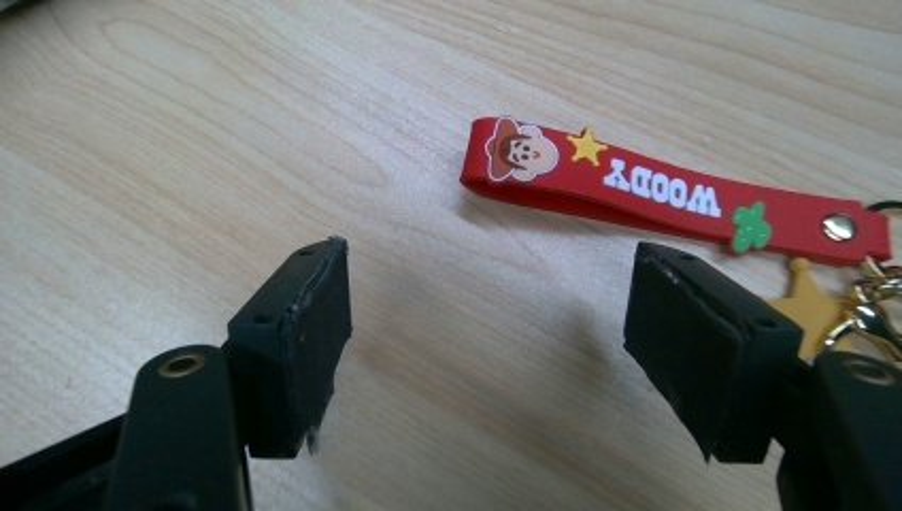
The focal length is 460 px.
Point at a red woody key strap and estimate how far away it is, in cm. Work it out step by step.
Position in the image: (537, 167)
Opposite edges: (469, 148), (887, 239)
Apparent span = √((887 − 469)² + (239 − 148)²) = 428 px
Physical span ≈ 10.7 cm
Depth = focal length × physical span ÷ apparent span = 460 × 10.7 ÷ 428 = 11.5 cm
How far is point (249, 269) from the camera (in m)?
0.118
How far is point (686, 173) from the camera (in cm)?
11.9
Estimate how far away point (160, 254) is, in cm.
12.0
